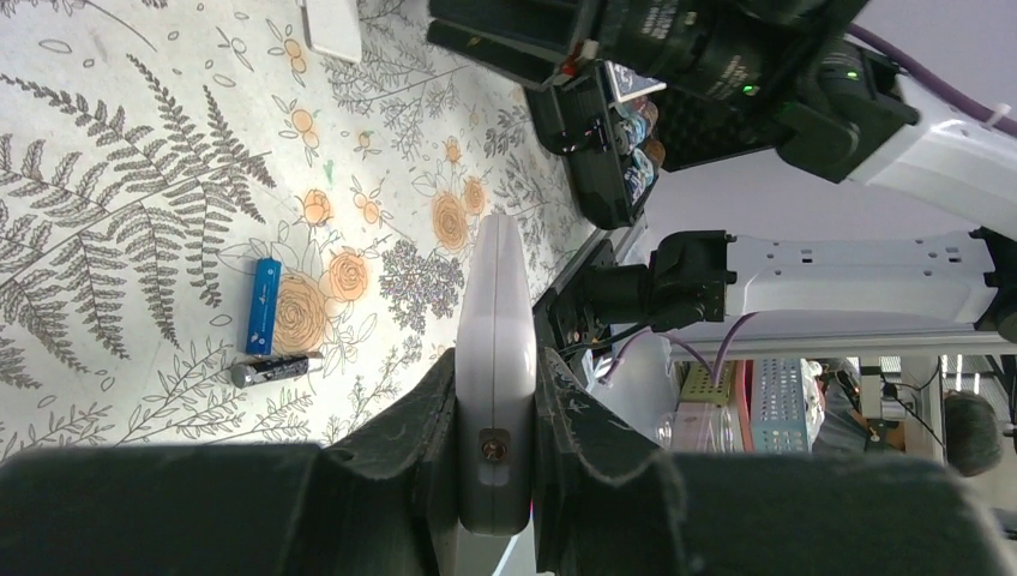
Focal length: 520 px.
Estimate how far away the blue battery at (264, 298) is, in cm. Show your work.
True span ≈ 4.2 cm
Edge pixels: (258, 354), (269, 258)
Span in the image = √((269 − 258)² + (354 − 258)²) = 97 px
Depth = focal length × true span / span in the image = 520 × 4.2 / 97 = 22.5 cm
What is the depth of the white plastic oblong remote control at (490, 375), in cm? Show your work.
True span ≈ 1.6 cm
Edge pixels: (456, 375), (535, 375)
Span in the image = 535 − 456 = 79 px
Depth = focal length × true span / span in the image = 520 × 1.6 / 79 = 10.5 cm
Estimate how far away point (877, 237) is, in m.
0.70
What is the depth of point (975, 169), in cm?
32.5
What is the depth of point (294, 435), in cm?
24.0
